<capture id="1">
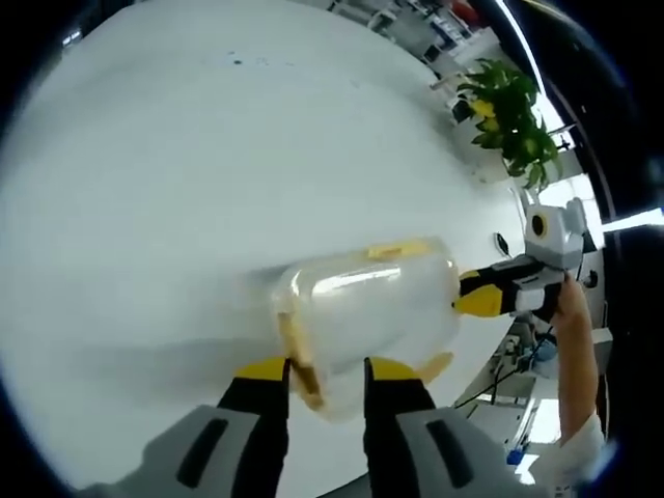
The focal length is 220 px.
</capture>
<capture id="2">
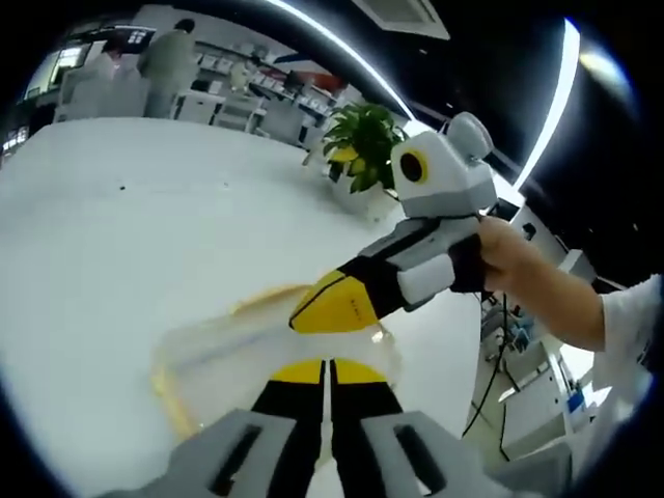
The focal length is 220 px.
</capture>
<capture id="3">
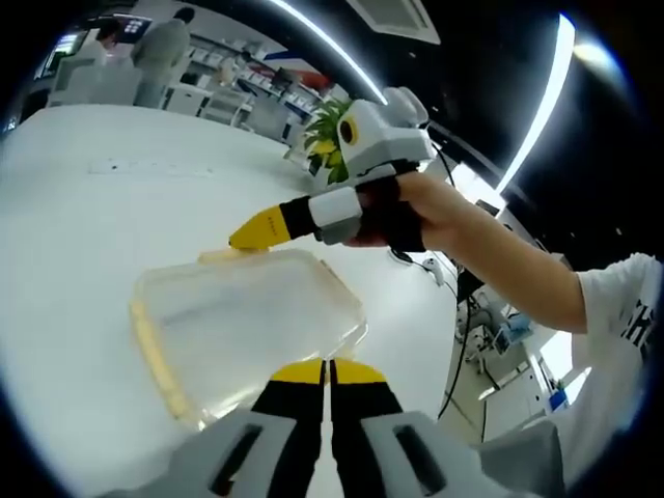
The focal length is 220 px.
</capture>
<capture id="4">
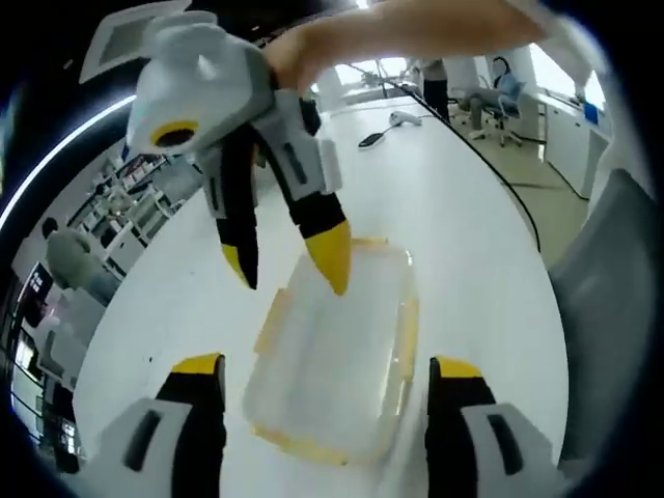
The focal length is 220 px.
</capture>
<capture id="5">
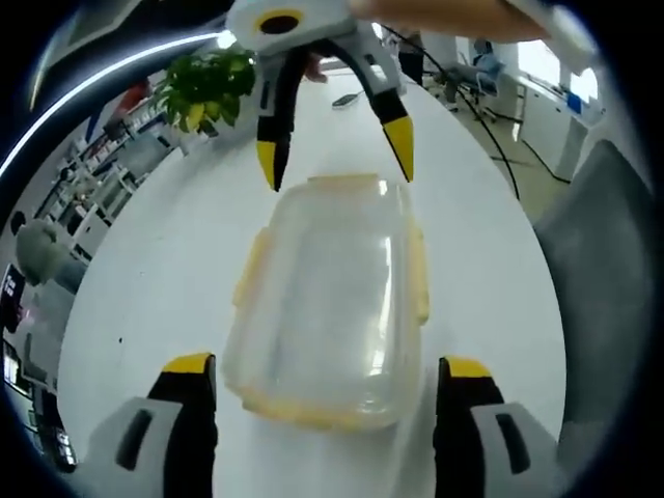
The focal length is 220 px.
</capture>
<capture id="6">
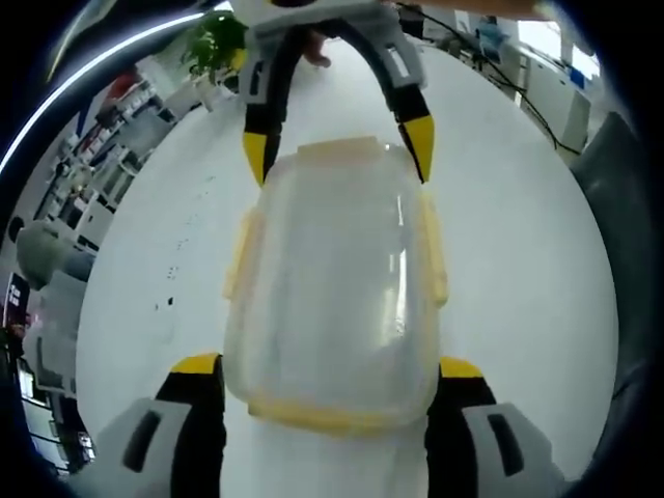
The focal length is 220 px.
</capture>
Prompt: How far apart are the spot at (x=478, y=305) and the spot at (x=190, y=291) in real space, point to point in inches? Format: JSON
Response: {"estimate_in": 11.6}

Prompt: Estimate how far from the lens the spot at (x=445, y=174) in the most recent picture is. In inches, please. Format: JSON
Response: {"estimate_in": 7.9}

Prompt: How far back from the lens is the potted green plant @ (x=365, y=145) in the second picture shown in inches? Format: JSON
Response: {"estimate_in": 19.8}

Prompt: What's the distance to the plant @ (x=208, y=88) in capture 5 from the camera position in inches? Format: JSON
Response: {"estimate_in": 13.2}

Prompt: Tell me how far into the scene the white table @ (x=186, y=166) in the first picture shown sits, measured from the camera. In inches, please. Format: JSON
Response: {"estimate_in": 6.2}

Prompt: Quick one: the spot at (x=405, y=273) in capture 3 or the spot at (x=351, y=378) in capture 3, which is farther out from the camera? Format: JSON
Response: {"estimate": "spot at (x=405, y=273) in capture 3"}

